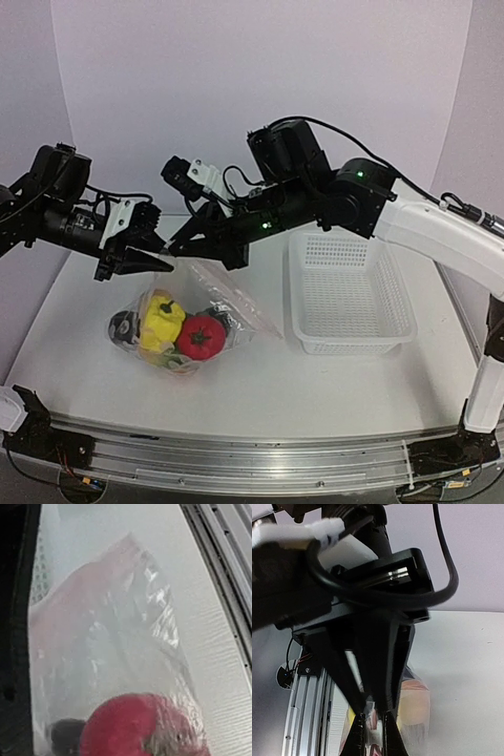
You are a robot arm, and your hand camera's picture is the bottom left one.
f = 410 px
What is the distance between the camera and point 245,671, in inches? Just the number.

16.9

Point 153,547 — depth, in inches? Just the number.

20.3

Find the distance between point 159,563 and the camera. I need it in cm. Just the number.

50.4

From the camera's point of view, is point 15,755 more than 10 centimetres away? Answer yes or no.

no

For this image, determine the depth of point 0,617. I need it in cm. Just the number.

7.8

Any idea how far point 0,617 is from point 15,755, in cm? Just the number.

2.8

